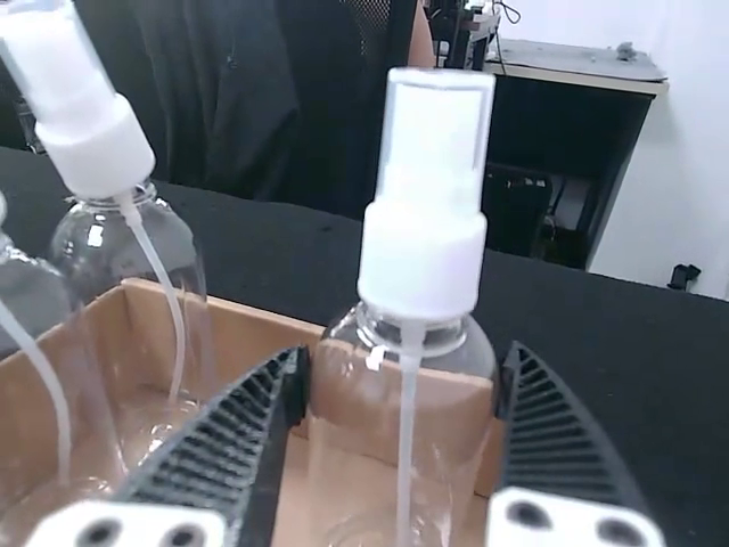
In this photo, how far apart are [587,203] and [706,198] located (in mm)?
347

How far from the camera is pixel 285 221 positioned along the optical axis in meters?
0.328

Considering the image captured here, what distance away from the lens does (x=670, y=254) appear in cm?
145.5

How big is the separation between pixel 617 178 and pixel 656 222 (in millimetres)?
165

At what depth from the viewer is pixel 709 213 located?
1334 millimetres

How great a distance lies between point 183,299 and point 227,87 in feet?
1.418

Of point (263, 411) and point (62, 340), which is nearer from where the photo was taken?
point (263, 411)

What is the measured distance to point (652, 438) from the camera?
0.671ft

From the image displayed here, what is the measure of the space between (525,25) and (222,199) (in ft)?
5.224

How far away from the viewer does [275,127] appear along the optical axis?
0.551 m

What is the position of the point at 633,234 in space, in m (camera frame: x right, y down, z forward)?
(0.814, -0.100, 1.531)

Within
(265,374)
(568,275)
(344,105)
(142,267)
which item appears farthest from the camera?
(344,105)

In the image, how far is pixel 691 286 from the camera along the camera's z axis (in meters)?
1.416

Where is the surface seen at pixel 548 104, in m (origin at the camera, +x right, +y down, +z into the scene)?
(0.535, -0.459, 1.457)

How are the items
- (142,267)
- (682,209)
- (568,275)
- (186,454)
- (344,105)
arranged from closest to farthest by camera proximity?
(186,454) < (142,267) < (568,275) < (344,105) < (682,209)

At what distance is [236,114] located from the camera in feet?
1.787

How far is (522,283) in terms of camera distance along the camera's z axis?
291 mm

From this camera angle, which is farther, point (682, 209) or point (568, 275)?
point (682, 209)

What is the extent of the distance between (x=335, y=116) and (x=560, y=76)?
103.0cm

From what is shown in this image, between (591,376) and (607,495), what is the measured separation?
16.5 cm

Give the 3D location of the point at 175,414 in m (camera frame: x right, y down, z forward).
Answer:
(-0.065, 0.052, 0.185)

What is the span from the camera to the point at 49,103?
0.113m

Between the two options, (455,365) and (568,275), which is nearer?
(455,365)
